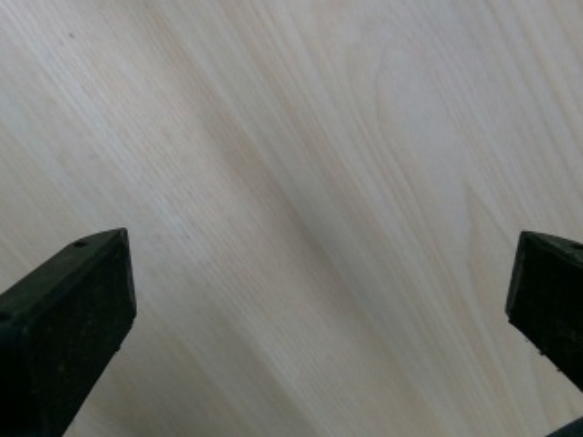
**Question:** the depth at the spot at pixel (206, 128)?
**Answer:** approximately 16.6 centimetres

**Question:** The spot at pixel (42, 219) is how far from the camera?
**Answer:** approximately 17.0 centimetres

**Question:** Is the spot at pixel (423, 75) nearer than 40 centimetres to the camera or not?
**Answer:** yep

**Question:** Distance of the spot at pixel (237, 243) from the lens?
**Answer:** approximately 17.9 centimetres

**Question:** Tell me how far into the scene the spot at pixel (75, 130) sits, measured from the camera.
**Answer:** approximately 16.2 centimetres

**Question:** What's the depth to the spot at pixel (518, 381)?
**Answer:** approximately 20.8 centimetres

**Question:** Judge whether the spot at pixel (443, 128) lies more than 8 centimetres away from the camera.
**Answer:** yep

